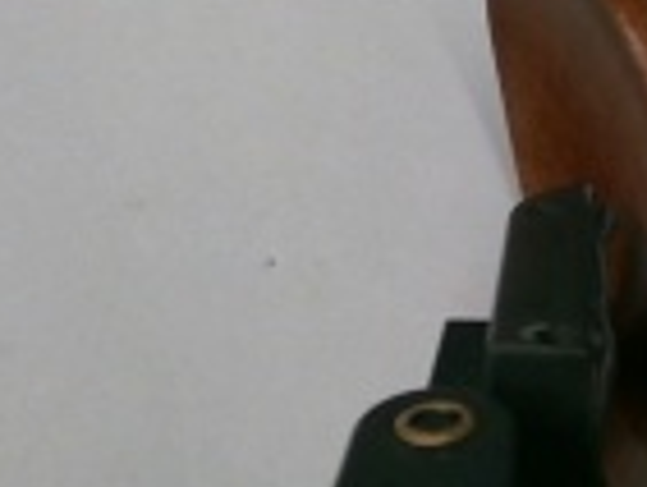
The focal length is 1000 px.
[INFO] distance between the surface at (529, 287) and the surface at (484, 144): 5cm.
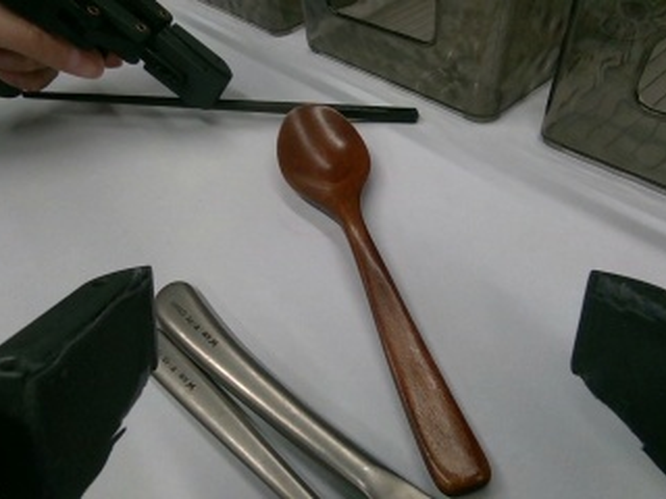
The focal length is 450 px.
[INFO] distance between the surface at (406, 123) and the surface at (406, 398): 15cm.
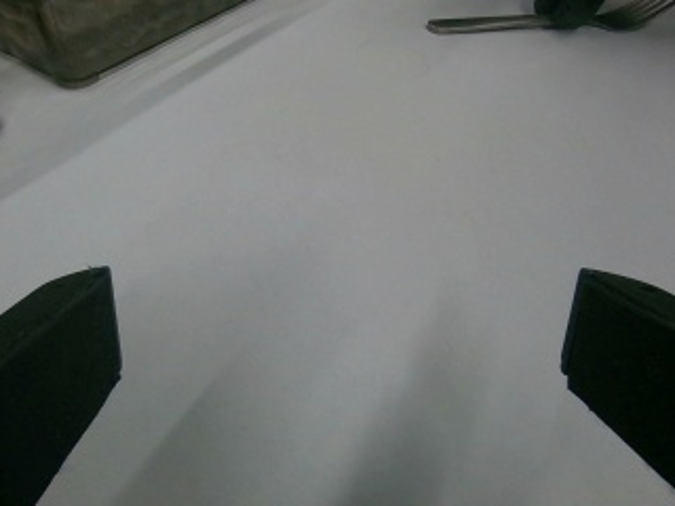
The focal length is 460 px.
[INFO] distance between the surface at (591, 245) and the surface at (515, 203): 3cm.
